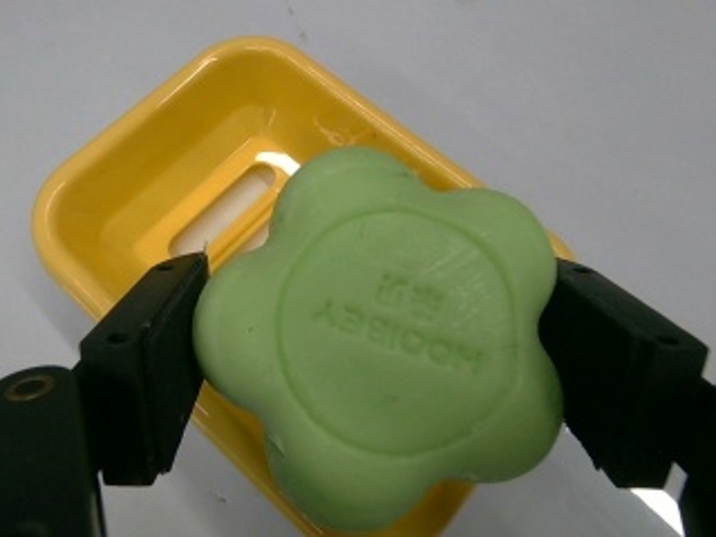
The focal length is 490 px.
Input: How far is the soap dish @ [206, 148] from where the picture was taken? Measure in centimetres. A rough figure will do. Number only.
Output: 16
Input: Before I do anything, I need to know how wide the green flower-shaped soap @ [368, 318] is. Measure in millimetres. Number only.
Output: 59
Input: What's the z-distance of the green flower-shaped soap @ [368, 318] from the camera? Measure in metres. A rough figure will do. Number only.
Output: 0.07
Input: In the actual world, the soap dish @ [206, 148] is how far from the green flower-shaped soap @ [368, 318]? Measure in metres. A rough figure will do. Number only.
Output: 0.11
